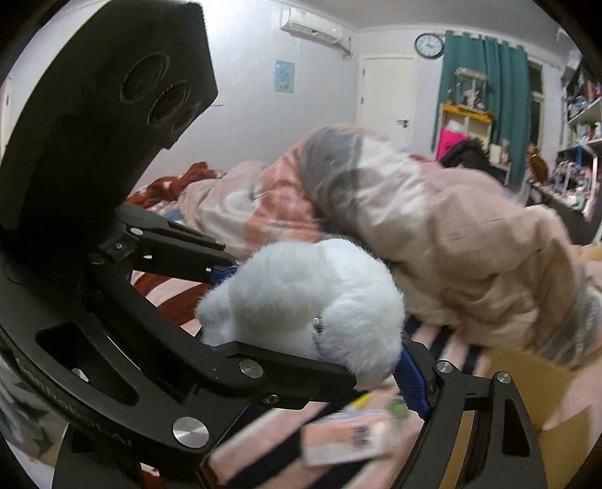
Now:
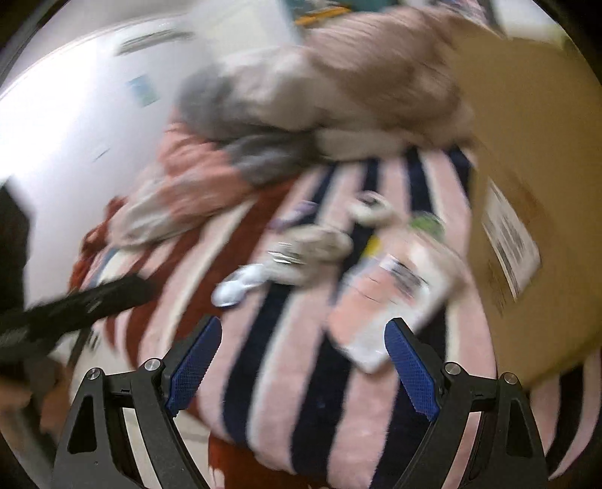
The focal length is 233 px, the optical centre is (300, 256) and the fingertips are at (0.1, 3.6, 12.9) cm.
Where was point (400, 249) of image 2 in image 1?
[370, 420]
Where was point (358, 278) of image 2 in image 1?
[337, 420]
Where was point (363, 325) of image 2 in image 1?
[321, 443]
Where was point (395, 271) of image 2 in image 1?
[355, 431]
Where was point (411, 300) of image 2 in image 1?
[353, 448]
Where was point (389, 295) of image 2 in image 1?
[345, 438]
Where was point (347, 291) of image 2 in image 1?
[326, 423]
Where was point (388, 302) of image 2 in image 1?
[342, 441]
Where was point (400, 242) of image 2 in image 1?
[374, 417]
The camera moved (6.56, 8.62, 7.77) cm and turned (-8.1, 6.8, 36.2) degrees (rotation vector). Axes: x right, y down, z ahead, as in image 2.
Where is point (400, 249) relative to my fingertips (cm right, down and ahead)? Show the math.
Match in image 1: (370, 420)
Lens distortion: too large to triangulate
Depth ~ 16.0 cm
Right of the camera ~ 7.3 cm
Down from the camera ~ -0.5 cm
From the fingertips = (right, down, depth) - fingertips = (7.3, -0.5, 16.0) - (0.1, 3.6, 12.9) = (7.2, -4.1, 3.1) cm
If I closed now, would that point be between the fingertips? no
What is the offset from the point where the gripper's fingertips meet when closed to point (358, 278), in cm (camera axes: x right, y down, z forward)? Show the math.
Match in image 1: (337, 420)
Lens distortion: too large to triangulate
Depth ~ 16.5 cm
Right of the camera = (x - centre x) * depth / focal length = (358 - 300) * 16.5 / 233 = 4.1 cm
Down from the camera = (y - centre y) * depth / focal length = (278 - 256) * 16.5 / 233 = 1.6 cm
From the fingertips = (right, down, depth) - fingertips = (4.1, 1.6, 16.5) - (0.1, 3.6, 12.9) = (4.0, -2.0, 3.6) cm
If I closed now, would that point be between the fingertips? no
